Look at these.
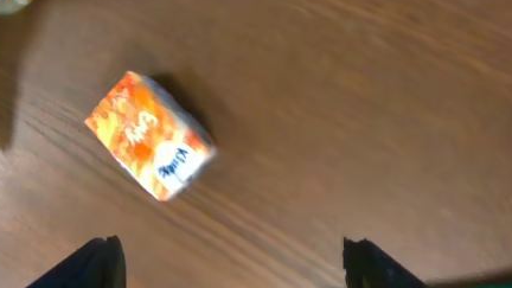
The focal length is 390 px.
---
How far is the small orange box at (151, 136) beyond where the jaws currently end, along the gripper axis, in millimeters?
144

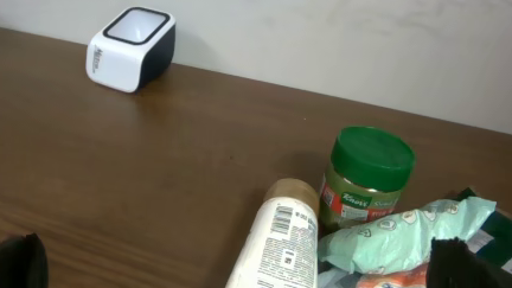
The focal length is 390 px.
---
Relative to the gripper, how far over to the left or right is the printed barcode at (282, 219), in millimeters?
41 to the right

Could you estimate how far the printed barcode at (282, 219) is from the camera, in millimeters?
287

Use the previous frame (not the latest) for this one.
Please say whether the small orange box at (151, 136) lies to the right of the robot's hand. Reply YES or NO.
NO.

